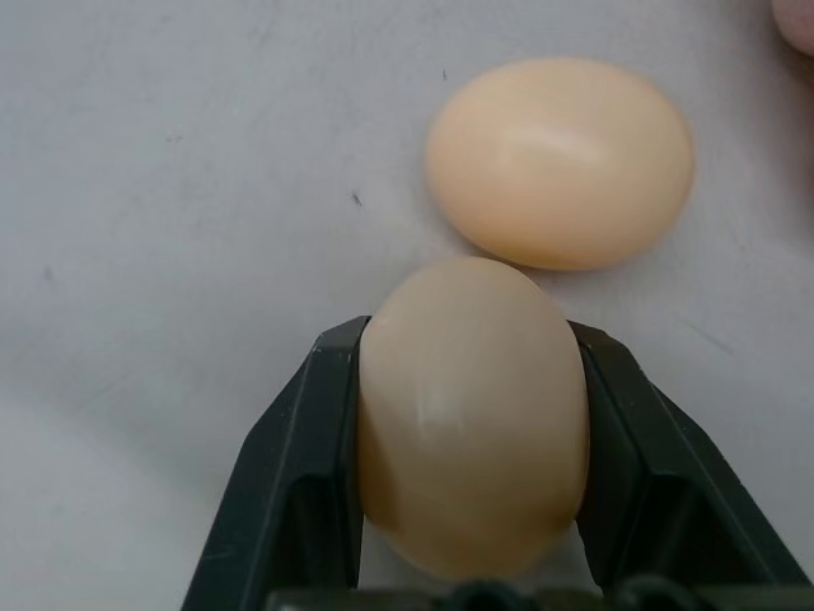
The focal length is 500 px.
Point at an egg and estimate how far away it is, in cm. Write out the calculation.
Location: (473, 439)
Opposite edges: (359, 418), (586, 418)
Span in pixels = 586 - 359 = 227 px
Physical span ~ 3.2 cm
Distance from the camera = focal length * physical span / span in pixels = 500 * 3.2 / 227 = 7.0 cm
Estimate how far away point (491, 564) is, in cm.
7.0
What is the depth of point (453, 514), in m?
0.068
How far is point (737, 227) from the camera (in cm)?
11.0
